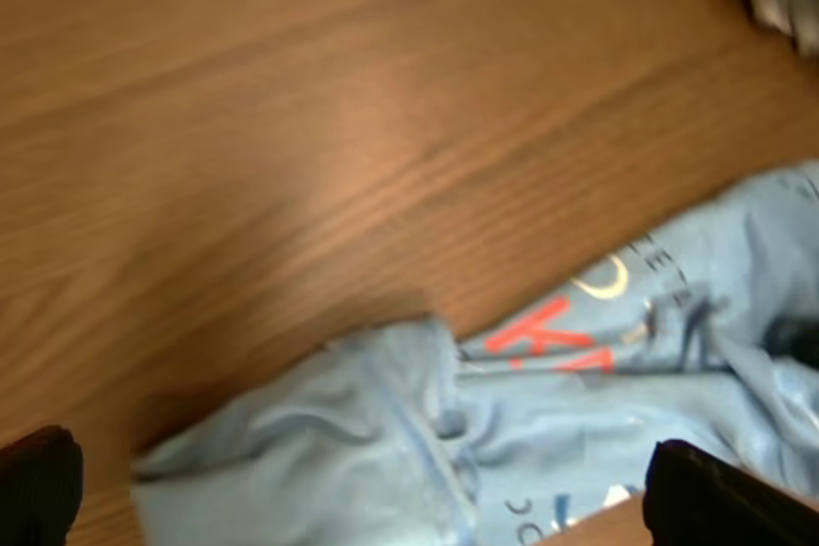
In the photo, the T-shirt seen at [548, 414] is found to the right of the gripper.
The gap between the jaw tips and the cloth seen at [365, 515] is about ten inches.
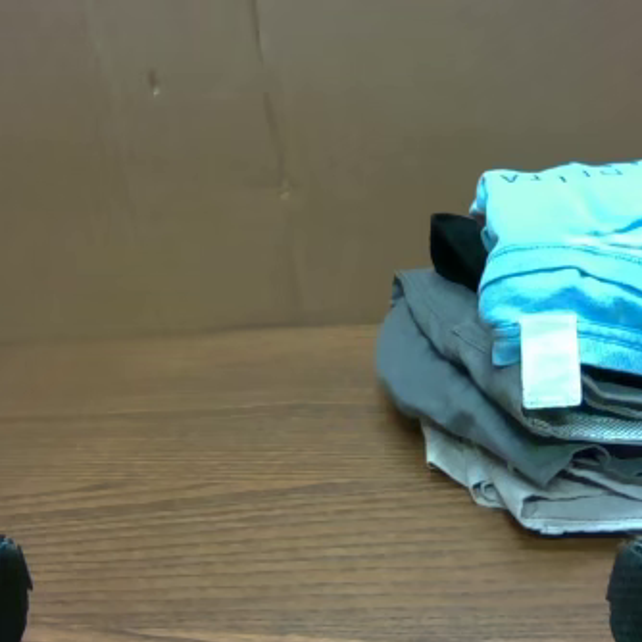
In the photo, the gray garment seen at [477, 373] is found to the right of the gripper.
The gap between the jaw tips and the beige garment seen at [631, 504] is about eleven inches.
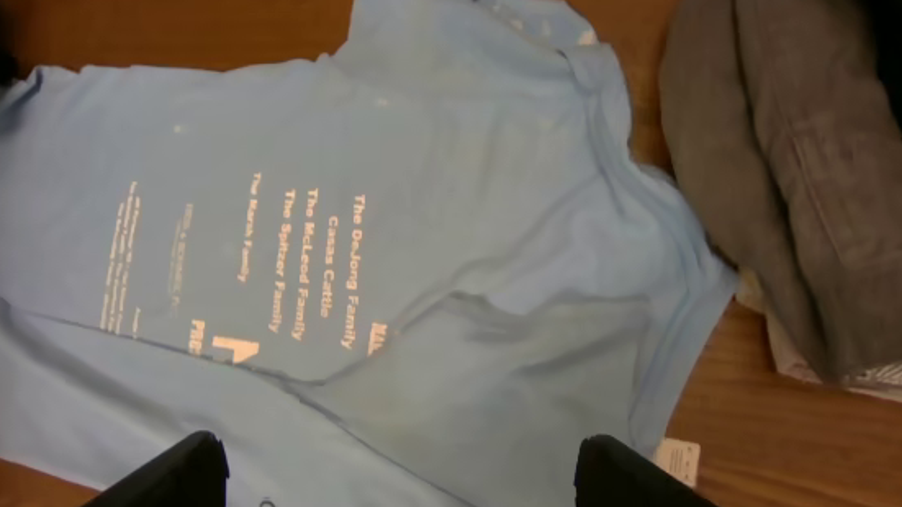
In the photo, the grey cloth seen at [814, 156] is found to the right of the gripper.
